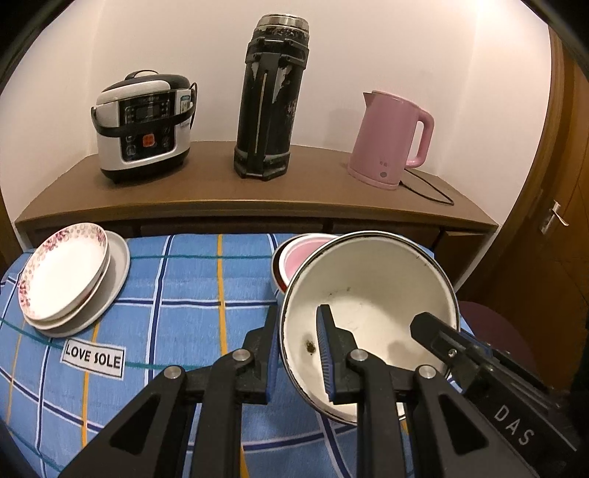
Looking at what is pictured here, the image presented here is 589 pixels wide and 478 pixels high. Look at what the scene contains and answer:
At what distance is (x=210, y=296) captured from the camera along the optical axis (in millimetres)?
245

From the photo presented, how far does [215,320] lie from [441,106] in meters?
1.03

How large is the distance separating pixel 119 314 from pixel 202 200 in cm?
20.4

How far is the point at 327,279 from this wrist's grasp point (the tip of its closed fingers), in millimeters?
29

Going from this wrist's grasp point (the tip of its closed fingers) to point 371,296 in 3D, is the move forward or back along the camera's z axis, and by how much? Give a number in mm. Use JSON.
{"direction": "forward", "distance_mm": 23}

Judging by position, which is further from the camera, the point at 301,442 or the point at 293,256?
the point at 293,256

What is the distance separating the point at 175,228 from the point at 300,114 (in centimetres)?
52.4

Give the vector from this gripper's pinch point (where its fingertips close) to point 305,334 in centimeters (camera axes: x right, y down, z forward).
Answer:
(0.6, 1.7, 0.7)

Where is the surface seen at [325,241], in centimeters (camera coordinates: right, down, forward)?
(3.5, -1.5, 27.0)

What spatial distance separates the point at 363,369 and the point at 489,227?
2.694ft

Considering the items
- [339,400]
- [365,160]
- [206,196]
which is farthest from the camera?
[365,160]

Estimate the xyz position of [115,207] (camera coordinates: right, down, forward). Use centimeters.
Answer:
(-29.2, -7.3, 27.4)

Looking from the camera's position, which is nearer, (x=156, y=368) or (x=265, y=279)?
(x=156, y=368)

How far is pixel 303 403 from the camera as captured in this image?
0.573ft

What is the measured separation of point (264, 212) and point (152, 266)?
0.626 ft

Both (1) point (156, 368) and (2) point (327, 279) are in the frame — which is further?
(1) point (156, 368)

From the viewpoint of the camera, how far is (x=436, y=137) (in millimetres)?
726

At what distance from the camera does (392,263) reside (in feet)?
0.44

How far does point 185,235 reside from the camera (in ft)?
1.04

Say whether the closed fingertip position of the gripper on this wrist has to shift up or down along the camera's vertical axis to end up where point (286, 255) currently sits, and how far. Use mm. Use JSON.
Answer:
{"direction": "up", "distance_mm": 32}

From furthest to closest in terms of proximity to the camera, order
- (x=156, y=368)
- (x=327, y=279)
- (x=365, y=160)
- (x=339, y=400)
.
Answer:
1. (x=365, y=160)
2. (x=156, y=368)
3. (x=327, y=279)
4. (x=339, y=400)

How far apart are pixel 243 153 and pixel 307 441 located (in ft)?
1.42

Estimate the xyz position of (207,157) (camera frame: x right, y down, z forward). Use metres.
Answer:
(-0.211, -0.224, 0.470)

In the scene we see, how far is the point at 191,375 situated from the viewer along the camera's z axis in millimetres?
68

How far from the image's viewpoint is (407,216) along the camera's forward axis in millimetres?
438

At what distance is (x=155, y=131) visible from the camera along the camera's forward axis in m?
0.29

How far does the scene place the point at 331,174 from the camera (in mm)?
498
